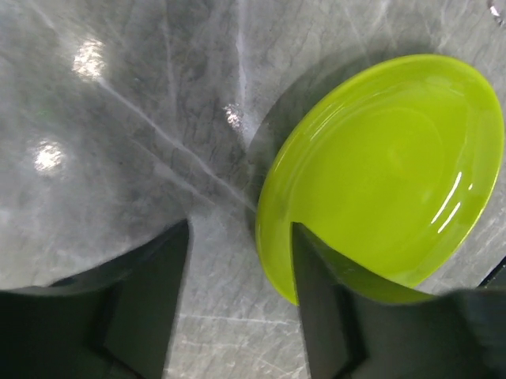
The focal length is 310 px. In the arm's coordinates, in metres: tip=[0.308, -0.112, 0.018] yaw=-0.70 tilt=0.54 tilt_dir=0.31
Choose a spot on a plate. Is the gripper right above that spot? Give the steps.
Plate: at (387, 170)
Going straight down, the gripper lands at: (234, 217)
Offset right in the image ≈ 0.087 m
Offset up in the image ≈ 0.018 m
Image right, in the arm's axes = (cos(yaw), sin(yaw)) = (cos(-0.70), sin(-0.70)) = (0.765, -0.644)
Image up, in the arm's axes = (-sin(yaw), cos(yaw)) = (0.644, 0.765)
Move = offset right × image right + offset up × image up = 0.087 × (0.765, -0.644) + 0.018 × (0.644, 0.765) = (0.078, -0.042) m
Goal = tip + move = (0.308, -0.112) + (0.078, -0.042) = (0.386, -0.154) m
Length of the move = √(0.078² + (-0.042)²) = 0.089 m
Lined up (within 0.02 m)? 0.089 ≥ 0.02, so no
